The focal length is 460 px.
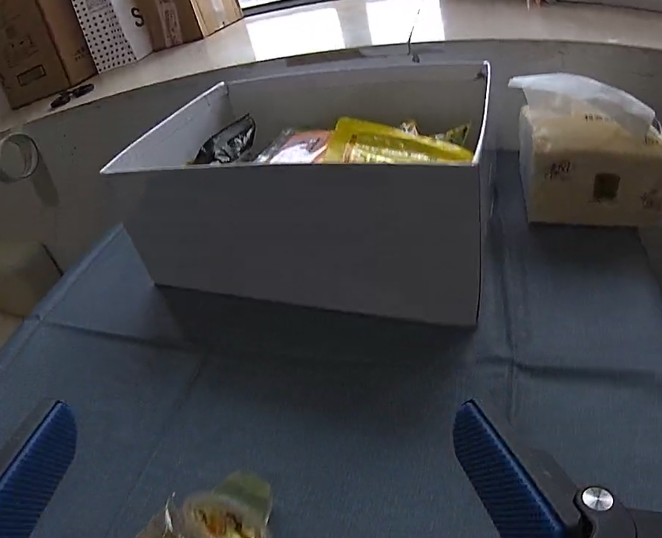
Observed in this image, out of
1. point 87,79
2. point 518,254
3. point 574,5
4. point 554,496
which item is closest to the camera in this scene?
point 554,496

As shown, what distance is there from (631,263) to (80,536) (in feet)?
1.434

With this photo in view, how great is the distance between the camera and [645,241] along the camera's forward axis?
1.157ft

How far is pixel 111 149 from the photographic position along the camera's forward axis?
615mm

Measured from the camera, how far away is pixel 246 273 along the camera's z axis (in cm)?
34.3

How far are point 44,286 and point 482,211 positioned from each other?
2.930 ft

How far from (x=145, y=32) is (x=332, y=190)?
78.7cm

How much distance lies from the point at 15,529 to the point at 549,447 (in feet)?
0.805

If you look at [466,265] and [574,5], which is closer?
[466,265]

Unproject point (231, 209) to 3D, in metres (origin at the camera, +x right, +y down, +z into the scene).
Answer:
(-0.067, -0.040, 0.302)

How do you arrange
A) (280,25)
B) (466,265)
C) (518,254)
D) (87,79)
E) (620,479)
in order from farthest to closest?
(87,79) → (280,25) → (518,254) → (466,265) → (620,479)

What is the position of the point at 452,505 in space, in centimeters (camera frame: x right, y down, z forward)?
(6.6, 12.0, 20.7)

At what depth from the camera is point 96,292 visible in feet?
1.330

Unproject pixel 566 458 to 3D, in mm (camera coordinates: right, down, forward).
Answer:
(133, 101, 211)

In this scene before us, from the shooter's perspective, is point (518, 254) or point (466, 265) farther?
point (518, 254)

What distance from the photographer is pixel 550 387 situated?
9.79 inches

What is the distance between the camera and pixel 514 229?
14.54 inches

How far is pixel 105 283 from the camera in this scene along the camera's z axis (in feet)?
1.362

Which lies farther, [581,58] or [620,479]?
[581,58]

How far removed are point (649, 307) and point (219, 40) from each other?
0.748 metres

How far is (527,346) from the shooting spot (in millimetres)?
276

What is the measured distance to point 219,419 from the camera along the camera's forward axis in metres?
0.273

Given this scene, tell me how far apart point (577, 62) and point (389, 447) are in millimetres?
414
